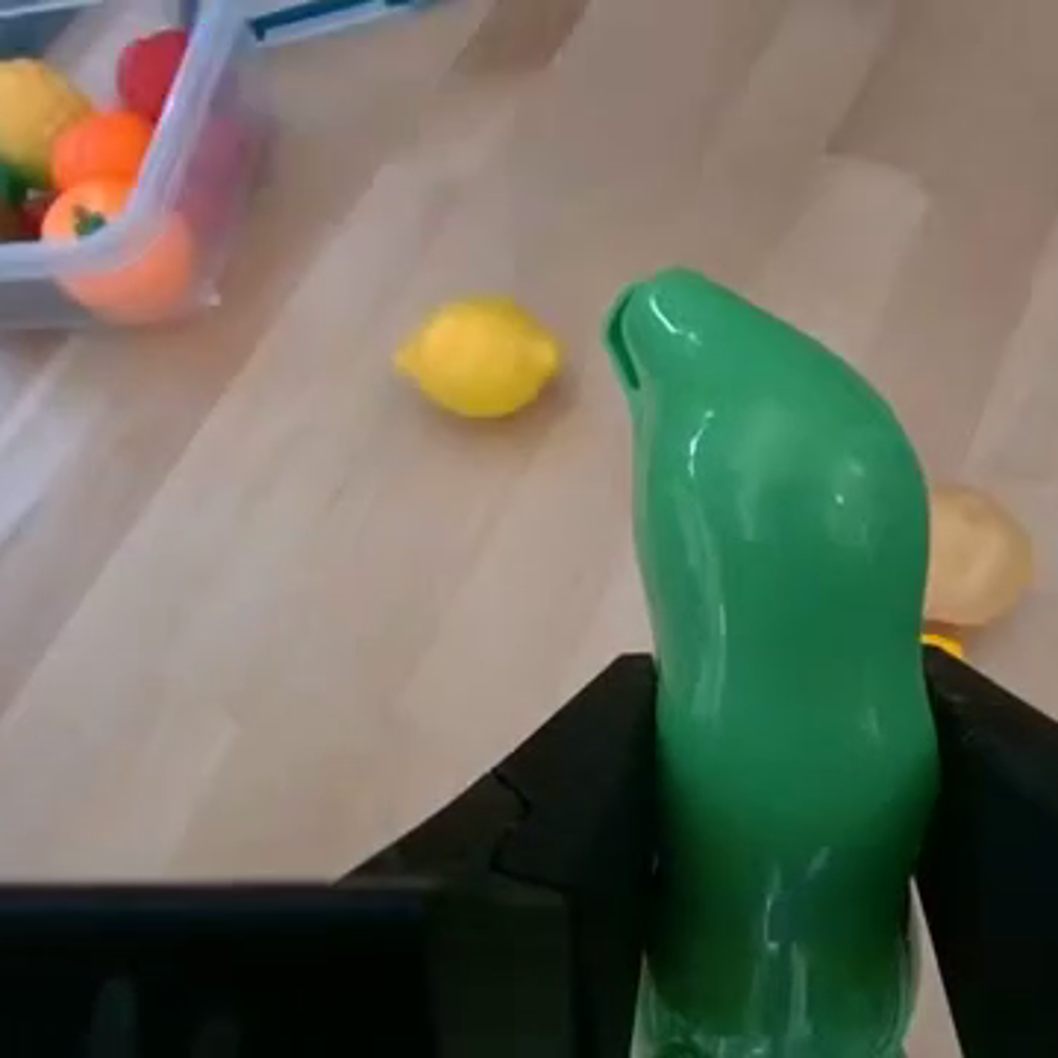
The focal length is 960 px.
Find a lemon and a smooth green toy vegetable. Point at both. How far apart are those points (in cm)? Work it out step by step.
Lemon: at (474, 357), depth ~ 32.9 cm
Smooth green toy vegetable: at (783, 509), depth ~ 7.6 cm
Gap across the image ~ 9.6 cm
Depth gap = 32.9 - 7.6 = 25.3 cm
Straight-line distance = sqrt(gap across the image**2 + depth gap**2) = sqrt(9.6**2 + 25.3**2) = 27.1 cm
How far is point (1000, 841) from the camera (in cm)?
6.6
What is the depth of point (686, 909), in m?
0.082
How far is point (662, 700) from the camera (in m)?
0.084
